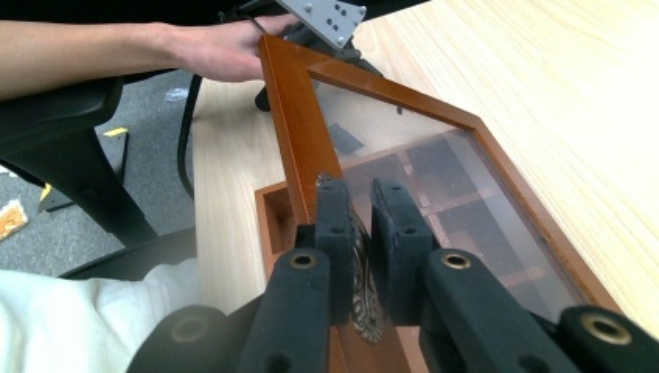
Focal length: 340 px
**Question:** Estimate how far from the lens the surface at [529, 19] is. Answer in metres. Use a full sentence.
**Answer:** The surface at [529, 19] lies at roughly 0.429 metres from the camera.

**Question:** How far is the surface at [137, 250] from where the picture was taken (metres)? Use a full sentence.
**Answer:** From the lens, the surface at [137, 250] is about 0.504 metres away.

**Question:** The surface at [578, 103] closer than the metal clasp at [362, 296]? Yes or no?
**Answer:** No

